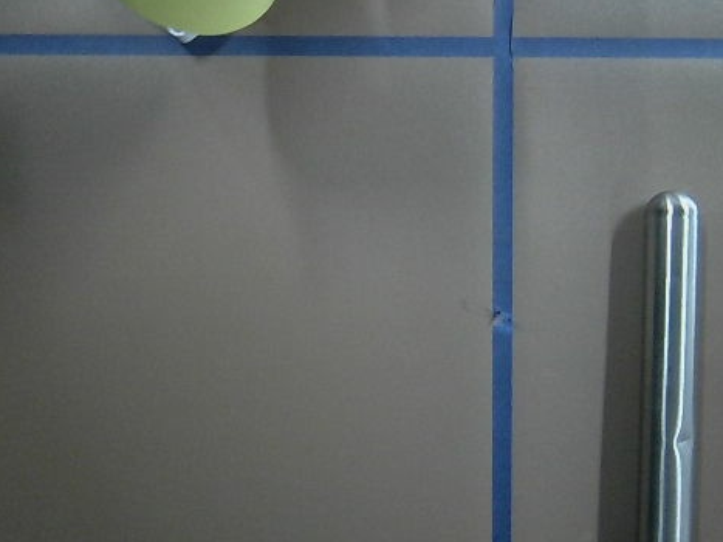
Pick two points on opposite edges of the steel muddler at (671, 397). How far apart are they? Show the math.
Actual size ~ 2.8 cm
Endpoints: (641, 397), (697, 398)
Size in pixels = sqrt((697 - 641)**2 + (398 - 397)**2) = 56 px
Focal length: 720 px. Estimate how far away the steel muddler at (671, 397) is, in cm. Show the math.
Distance from the camera = focal length * actual size / size in pixels = 720 * 2.8 / 56 = 36.0 cm
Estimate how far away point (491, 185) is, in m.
0.35
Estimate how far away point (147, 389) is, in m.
0.35
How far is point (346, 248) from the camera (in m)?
0.35
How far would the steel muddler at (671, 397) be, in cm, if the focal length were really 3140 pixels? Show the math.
Distance from the camera = focal length * actual size / size in pixels = 3140 * 2.8 / 56 = 157.0 cm
